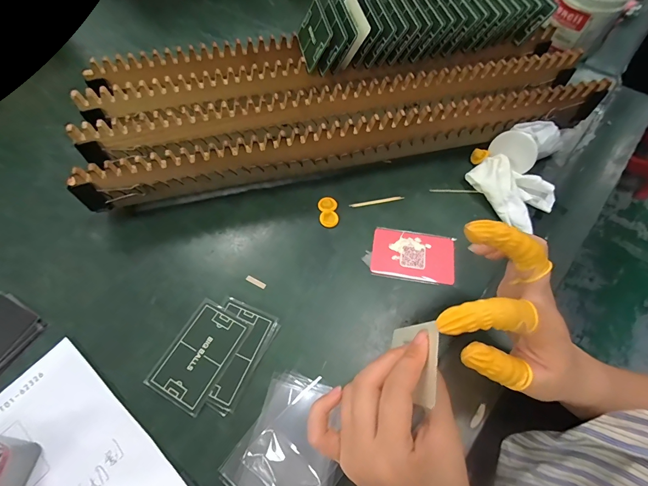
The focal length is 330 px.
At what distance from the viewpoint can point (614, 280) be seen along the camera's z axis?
1.155 metres

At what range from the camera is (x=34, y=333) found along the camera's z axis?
316mm

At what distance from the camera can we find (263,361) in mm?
304

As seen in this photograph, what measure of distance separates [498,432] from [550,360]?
0.453 feet

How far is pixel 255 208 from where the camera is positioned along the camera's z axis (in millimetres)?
382

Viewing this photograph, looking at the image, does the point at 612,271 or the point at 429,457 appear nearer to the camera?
the point at 429,457

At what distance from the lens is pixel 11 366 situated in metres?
0.301

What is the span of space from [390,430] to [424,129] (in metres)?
0.299

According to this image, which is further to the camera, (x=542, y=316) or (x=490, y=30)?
(x=490, y=30)

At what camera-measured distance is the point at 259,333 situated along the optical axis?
0.314 m

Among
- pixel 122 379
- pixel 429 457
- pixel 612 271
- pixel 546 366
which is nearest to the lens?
pixel 429 457

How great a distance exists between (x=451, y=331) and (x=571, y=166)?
35.5 centimetres

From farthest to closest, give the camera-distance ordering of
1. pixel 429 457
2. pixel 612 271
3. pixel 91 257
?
pixel 612 271 > pixel 91 257 > pixel 429 457

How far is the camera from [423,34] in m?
0.373

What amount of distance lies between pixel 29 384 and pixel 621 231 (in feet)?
5.576

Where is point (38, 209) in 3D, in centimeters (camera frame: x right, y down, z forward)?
(-32.7, -3.8, 38.0)

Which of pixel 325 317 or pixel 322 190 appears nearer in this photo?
pixel 325 317

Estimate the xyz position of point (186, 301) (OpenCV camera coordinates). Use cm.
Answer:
(-13.7, 5.9, 32.9)

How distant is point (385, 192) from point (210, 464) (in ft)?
1.032

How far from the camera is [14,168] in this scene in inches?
16.16

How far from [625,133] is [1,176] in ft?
2.665

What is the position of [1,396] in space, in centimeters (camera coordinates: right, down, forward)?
(-28.0, 13.4, 28.8)

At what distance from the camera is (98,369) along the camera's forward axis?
0.297 m
